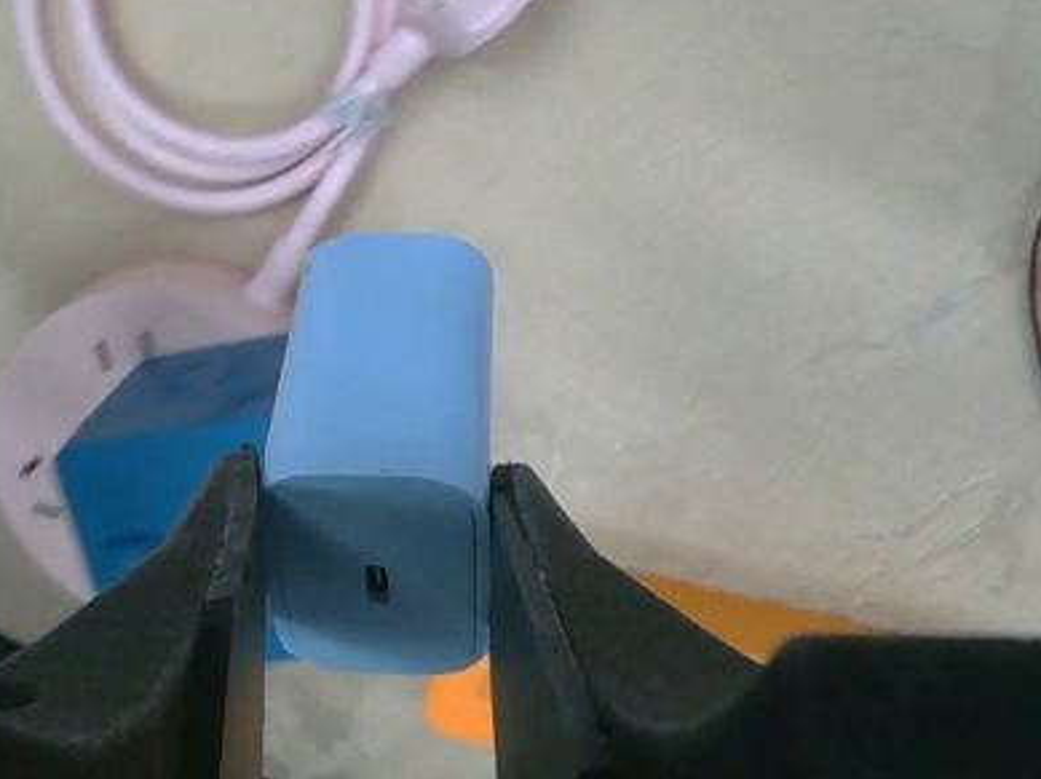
Question: What does the light blue plug measure lengthwise? Use cm. Reply in plain English.
Answer: 5.8 cm end to end.

Question: For a two-finger grasp, how wide is the light blue plug? Use cm. Reply in plain English.
Answer: I'd say 2.6 cm.

